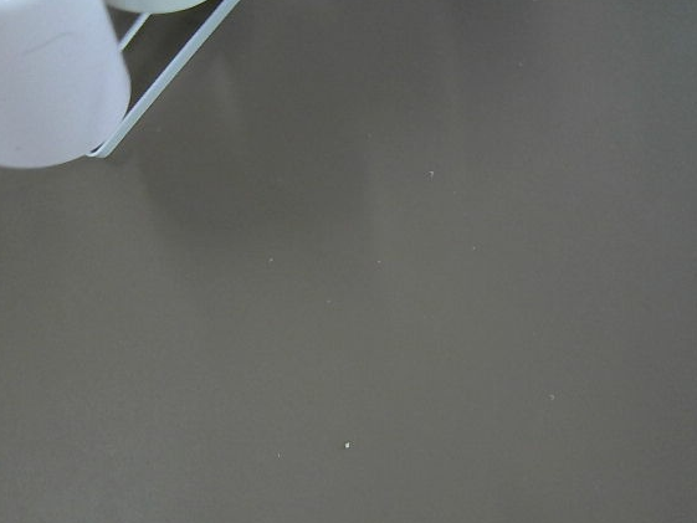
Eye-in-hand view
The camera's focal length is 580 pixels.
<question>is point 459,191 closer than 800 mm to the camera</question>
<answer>yes</answer>
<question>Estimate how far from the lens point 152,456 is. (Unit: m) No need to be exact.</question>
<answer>0.34 m</answer>
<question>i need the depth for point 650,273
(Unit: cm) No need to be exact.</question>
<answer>33 cm</answer>
